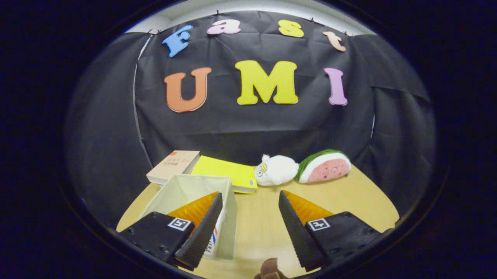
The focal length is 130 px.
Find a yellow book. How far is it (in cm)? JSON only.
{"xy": [212, 167], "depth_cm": 49.6}
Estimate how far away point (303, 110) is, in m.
0.667
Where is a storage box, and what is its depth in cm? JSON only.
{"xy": [185, 188], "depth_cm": 34.1}
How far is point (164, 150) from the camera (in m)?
0.721
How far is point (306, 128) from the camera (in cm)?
70.9
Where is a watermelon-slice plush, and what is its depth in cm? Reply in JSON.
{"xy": [327, 165], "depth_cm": 44.7}
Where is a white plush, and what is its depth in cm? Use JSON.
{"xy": [277, 169], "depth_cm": 46.8}
